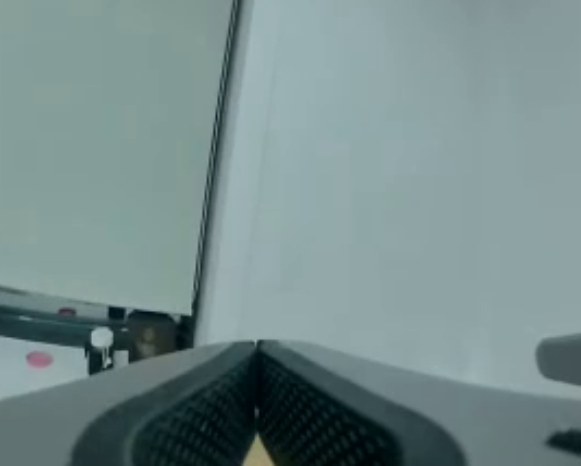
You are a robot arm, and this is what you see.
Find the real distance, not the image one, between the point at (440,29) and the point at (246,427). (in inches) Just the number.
59.7
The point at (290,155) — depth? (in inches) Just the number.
38.6
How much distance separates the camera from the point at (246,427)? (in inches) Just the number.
4.3
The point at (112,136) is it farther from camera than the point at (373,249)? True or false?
false
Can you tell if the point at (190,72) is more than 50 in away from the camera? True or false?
false
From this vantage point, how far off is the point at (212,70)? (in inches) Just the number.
39.1
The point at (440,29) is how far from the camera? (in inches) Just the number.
45.3
